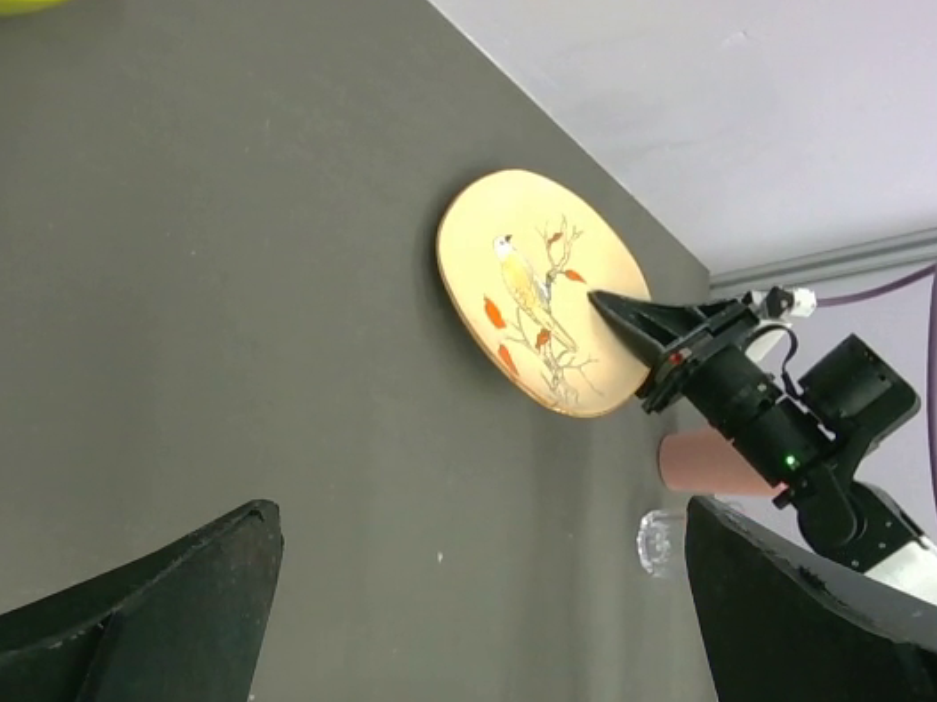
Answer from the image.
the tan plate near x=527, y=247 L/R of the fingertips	Right.
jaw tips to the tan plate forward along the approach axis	38.7 centimeters.
